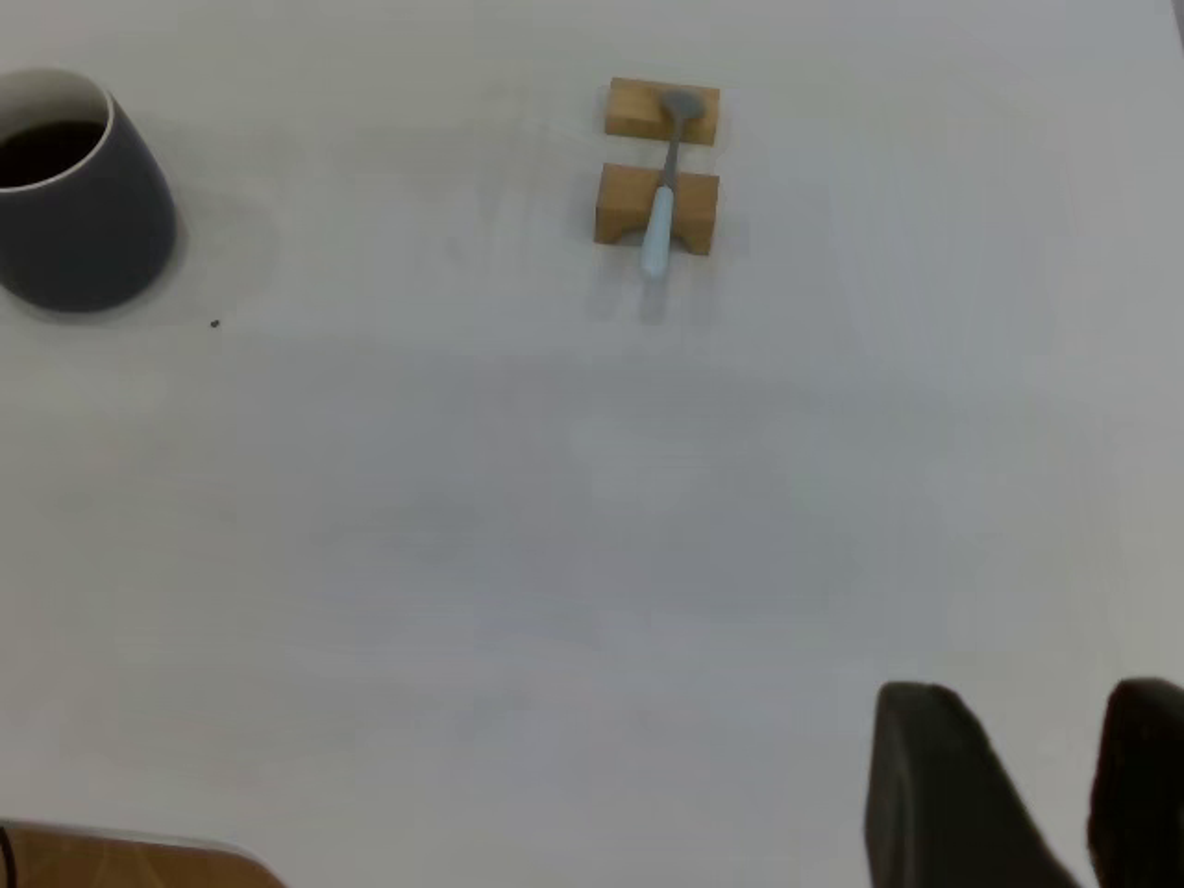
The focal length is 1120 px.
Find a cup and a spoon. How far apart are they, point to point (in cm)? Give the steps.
Cup: at (87, 217), depth: about 50.2 cm
Spoon: at (685, 106), depth: about 60.9 cm
Difference across the image: about 28.6 cm
Depth difference = 60.9 - 50.2 = 10.7 cm
Total distance = sqrt(difference across the image^2 + depth difference^2) = sqrt(28.6^2 + 10.7^2) = 30.5 cm
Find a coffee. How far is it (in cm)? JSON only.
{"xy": [39, 152], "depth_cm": 53.5}
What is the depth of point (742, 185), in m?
0.608
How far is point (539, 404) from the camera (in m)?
0.538
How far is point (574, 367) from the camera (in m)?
0.549
